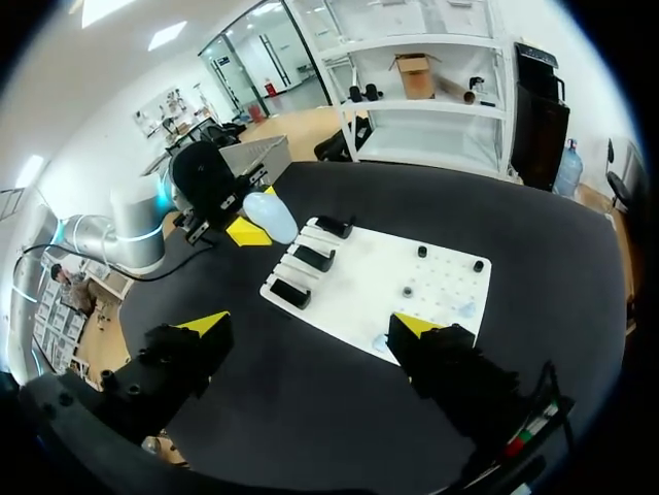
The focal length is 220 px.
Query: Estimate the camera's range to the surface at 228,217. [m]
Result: Approximately 0.251 meters.
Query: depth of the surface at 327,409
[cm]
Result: Looks like 18.8 centimeters.
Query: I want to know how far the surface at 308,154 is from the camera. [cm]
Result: About 220.2 centimeters.
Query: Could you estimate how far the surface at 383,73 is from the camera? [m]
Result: Roughly 1.251 meters.
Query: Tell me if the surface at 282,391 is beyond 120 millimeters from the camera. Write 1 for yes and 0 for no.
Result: 1
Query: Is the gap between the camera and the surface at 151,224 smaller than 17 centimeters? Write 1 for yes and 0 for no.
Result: 0
